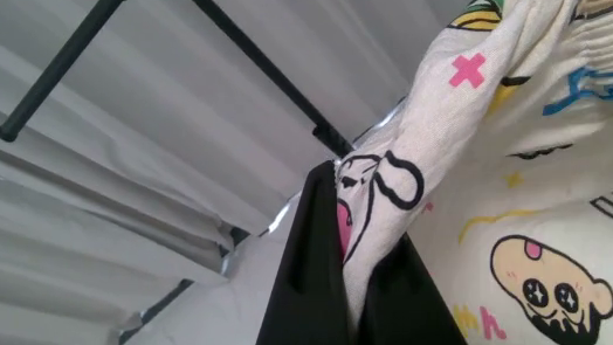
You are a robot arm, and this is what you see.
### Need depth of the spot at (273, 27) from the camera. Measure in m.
1.315

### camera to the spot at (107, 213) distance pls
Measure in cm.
146.6

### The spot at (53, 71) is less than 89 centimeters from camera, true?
Yep.

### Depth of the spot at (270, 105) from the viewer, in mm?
1478

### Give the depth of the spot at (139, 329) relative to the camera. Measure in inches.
81.4

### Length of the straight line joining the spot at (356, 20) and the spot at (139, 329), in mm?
1914

